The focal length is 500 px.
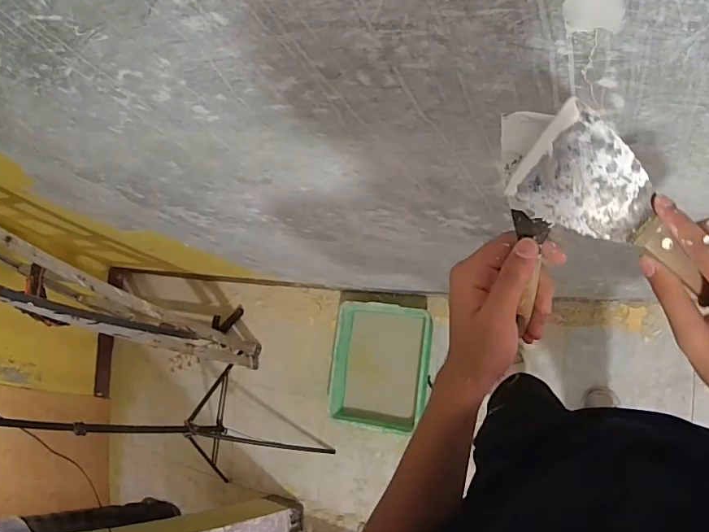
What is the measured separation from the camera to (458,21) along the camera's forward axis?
13.02 inches

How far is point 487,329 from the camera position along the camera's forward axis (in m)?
0.353

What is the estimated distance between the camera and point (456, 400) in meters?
0.384

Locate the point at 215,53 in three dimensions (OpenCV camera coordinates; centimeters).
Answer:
(-14.2, -18.9, 42.8)

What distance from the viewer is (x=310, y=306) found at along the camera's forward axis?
176.5cm

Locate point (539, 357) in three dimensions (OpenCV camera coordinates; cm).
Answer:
(53.8, 27.7, 139.4)

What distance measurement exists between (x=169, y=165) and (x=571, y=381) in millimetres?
1226

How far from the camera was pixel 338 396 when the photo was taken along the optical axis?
63.03 inches

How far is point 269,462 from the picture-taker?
1.765 m

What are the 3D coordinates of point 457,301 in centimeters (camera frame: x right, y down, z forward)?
(7.8, 2.7, 37.5)

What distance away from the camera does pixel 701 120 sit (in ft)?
1.187

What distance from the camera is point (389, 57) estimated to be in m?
0.394

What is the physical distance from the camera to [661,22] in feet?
0.873
